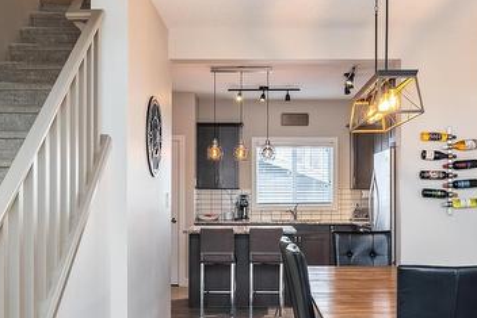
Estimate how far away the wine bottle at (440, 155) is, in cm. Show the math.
Edges: (420, 155), (456, 156)
Real size ~ 32.6 cm
Apparent size = sqrt((456 - 420)**2 + (156 - 155)**2) = 36 px
Focal length ~ 560 px
Depth = focal length * real size / apparent size = 560 * 32.6 / 36 = 507.1 cm
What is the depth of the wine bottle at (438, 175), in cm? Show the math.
Edges: (418, 175), (457, 175)
Real size ~ 34.6 cm
Apparent size = 457 - 418 = 39 px
Depth = focal length * real size / apparent size = 560 * 34.6 / 39 = 496.8 cm
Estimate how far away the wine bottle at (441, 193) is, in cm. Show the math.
Edges: (421, 192), (457, 194)
Real size ~ 32.3 cm
Apparent size = sqrt((457 - 421)**2 + (194 - 192)**2) = 36 px
Depth = focal length * real size / apparent size = 560 * 32.3 / 36 = 502.4 cm
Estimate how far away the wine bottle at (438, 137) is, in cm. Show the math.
Edges: (419, 136), (456, 136)
Real size ~ 32.9 cm
Apparent size = 456 - 419 = 37 px
Depth = focal length * real size / apparent size = 560 * 32.9 / 37 = 497.9 cm
